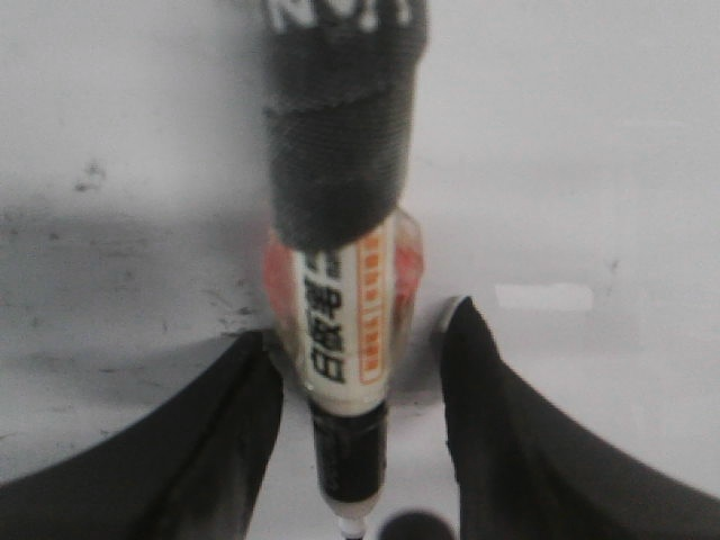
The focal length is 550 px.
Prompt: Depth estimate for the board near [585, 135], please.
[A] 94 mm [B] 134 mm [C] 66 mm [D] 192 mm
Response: [A] 94 mm

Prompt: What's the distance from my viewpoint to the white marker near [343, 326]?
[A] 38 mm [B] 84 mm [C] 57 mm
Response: [B] 84 mm

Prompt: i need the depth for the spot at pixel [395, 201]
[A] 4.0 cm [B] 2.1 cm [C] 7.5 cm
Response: [C] 7.5 cm

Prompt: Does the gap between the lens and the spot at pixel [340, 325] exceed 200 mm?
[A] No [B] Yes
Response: [A] No

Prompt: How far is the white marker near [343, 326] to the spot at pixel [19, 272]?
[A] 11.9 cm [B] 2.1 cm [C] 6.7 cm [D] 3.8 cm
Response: [C] 6.7 cm

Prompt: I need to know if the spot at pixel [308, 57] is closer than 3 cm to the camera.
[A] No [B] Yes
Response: [A] No

